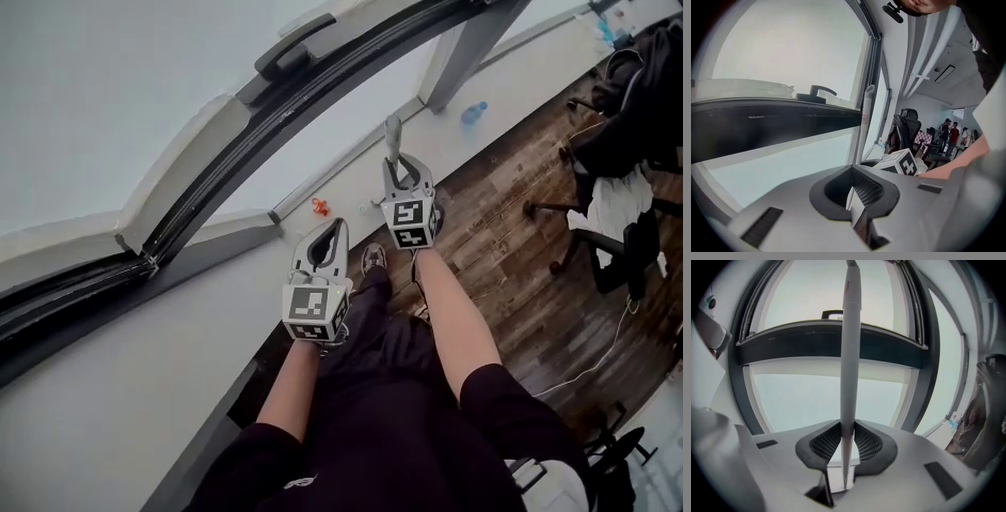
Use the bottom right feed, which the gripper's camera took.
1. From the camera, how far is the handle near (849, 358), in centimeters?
about 7.6 centimeters
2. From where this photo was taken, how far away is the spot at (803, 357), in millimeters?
about 186 millimeters
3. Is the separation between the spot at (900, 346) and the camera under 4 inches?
no
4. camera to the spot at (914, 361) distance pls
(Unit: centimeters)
about 23.2 centimeters
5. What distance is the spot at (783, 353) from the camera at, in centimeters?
about 17.0 centimeters
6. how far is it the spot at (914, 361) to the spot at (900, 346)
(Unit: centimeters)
about 9.3 centimeters
